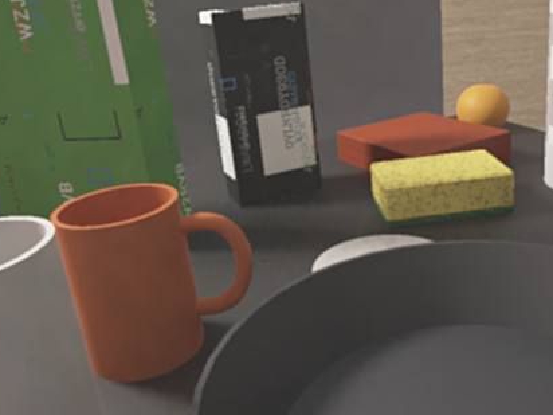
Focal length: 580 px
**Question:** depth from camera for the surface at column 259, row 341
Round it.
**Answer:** 29 cm

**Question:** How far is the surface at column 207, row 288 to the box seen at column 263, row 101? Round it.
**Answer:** 20 cm

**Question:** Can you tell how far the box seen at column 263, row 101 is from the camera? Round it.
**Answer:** 54 cm

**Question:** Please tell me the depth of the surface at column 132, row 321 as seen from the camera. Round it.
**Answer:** 32 cm

